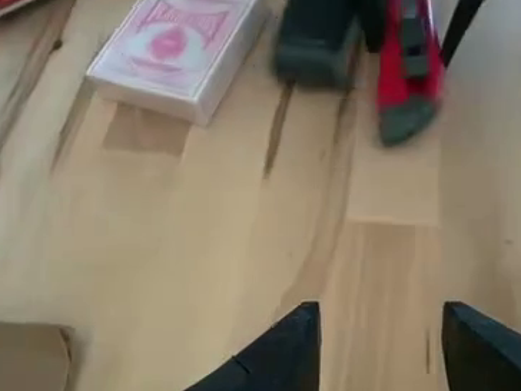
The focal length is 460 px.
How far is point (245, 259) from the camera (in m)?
0.224
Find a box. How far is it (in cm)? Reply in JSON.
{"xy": [169, 62], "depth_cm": 25.7}
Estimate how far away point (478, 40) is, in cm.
28.3
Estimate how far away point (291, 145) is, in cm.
25.2
